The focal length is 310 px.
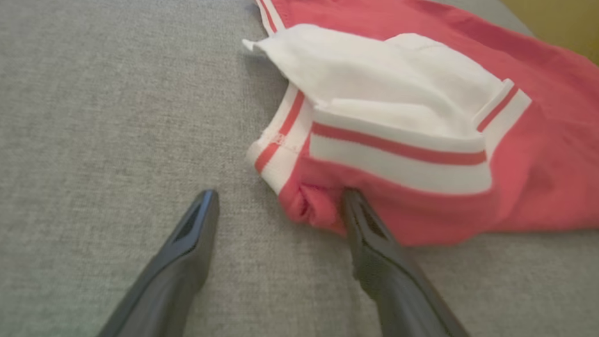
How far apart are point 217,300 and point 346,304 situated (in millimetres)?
38

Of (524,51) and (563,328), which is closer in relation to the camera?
(563,328)

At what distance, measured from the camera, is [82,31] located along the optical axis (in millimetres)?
132

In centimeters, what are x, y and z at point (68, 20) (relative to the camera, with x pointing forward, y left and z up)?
(13.3, 10.5, 6.8)

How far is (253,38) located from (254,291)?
138mm

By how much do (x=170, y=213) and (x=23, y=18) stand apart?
12.0 cm

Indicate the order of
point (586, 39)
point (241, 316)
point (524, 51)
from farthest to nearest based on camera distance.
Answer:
point (586, 39), point (524, 51), point (241, 316)

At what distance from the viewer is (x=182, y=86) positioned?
0.128m

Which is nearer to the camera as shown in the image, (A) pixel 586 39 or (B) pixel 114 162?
(B) pixel 114 162

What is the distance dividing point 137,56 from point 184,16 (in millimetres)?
50

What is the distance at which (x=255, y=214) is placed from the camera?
10.1 centimetres

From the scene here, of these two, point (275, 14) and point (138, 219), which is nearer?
point (138, 219)

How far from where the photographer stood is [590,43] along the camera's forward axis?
2.002ft

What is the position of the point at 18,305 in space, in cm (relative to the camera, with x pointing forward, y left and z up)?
(6.4, 6.4, -3.2)

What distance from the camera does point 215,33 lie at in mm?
164

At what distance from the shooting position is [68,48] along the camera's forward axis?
12.2 cm

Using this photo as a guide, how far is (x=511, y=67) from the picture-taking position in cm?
26.7

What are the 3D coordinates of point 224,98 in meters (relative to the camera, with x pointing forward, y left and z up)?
(0.132, 0.032, 0.030)

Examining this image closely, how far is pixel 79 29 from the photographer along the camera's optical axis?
5.19 inches

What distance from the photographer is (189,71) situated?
0.448 feet

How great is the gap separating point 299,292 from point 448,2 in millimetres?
592

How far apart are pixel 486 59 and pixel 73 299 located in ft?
1.006

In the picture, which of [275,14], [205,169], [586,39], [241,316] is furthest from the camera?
[586,39]
